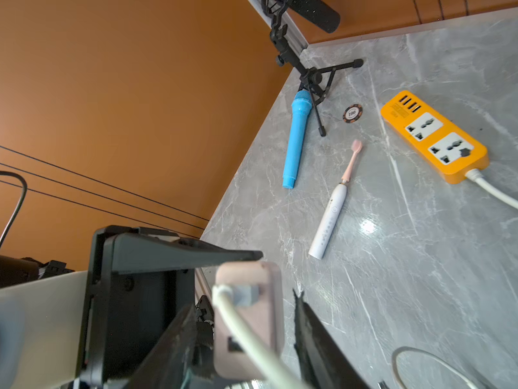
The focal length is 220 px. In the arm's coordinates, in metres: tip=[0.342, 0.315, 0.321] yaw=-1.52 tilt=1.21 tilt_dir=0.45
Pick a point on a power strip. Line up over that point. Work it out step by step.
Power strip: at (448, 147)
Spot straight below the gripper: (247, 314)
Offset right in the image ~ 0.108 m
Offset up in the image ~ 0.196 m
Image right, in the arm's axes = (cos(yaw), sin(yaw)) = (cos(-1.52), sin(-1.52)) = (0.051, -0.999)
Image up, in the arm's axes = (-sin(yaw), cos(yaw)) = (0.999, 0.051)
Move = offset right * image right + offset up * image up = 0.108 * (0.051, -0.999) + 0.196 * (0.999, 0.051) = (0.201, -0.098) m
Target = tip + move = (0.342, 0.315) + (0.201, -0.098) = (0.543, 0.217) m
Length of the move = sqrt(0.201**2 + (-0.098)**2) = 0.224 m
Lined up before the move (within 0.02 m)? 0.224 >= 0.02, so no
